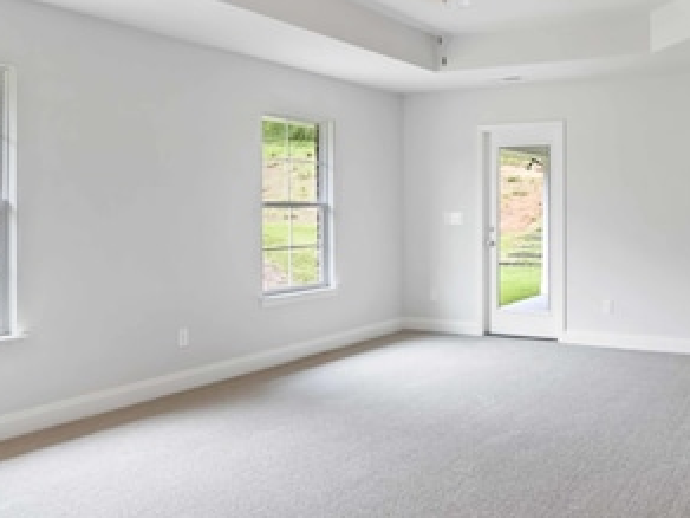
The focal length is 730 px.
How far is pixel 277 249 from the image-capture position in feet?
20.8

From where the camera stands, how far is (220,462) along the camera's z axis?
3860mm

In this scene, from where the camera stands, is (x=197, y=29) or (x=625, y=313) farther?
(x=625, y=313)

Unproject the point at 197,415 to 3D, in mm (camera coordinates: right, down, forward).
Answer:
(-864, 955, 4792)

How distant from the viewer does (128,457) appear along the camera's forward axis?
159 inches

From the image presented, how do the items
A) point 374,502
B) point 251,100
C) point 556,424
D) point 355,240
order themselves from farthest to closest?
point 355,240, point 251,100, point 556,424, point 374,502

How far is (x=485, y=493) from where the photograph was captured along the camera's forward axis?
3182 millimetres

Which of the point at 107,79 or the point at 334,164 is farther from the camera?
the point at 334,164

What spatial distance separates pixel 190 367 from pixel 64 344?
0.97 metres

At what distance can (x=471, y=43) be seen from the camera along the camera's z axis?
608 cm

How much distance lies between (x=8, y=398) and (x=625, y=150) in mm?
4885

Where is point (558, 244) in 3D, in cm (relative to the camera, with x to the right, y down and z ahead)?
(200, -13, 656)

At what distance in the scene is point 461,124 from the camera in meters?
7.13

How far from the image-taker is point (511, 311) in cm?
699

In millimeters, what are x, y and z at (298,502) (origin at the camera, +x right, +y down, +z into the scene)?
(-174, 1038, 3249)

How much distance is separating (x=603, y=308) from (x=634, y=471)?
10.6 ft

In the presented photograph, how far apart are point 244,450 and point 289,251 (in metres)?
2.65

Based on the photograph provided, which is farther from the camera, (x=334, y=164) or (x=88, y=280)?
(x=334, y=164)

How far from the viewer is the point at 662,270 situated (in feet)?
19.4

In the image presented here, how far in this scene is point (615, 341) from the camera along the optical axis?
624cm

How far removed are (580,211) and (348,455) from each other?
3643 millimetres

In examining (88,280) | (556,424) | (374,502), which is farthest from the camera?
(88,280)

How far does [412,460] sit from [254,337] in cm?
260
